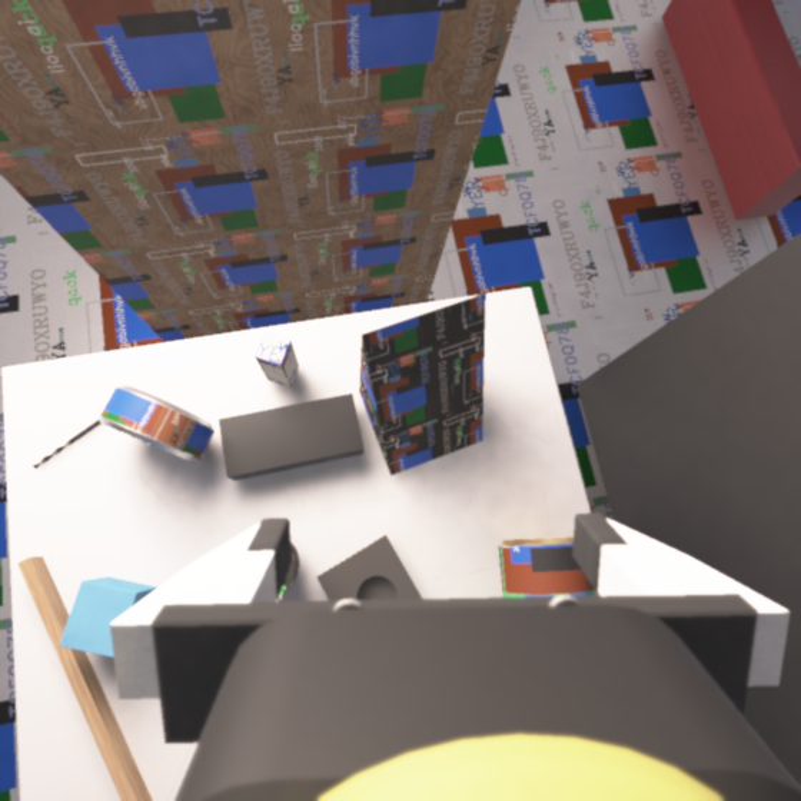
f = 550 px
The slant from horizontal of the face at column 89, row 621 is 0 deg.
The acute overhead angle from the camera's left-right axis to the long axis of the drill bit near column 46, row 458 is 40 deg.
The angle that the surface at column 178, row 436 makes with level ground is 45 deg.
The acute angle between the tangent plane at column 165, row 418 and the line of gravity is 66 deg.
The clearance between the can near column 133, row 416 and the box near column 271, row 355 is 6.3 cm.
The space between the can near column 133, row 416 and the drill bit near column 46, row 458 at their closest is 2.9 cm.
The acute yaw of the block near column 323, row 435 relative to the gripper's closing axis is 12 deg.
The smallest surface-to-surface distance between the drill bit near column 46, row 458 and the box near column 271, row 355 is 14.4 cm.
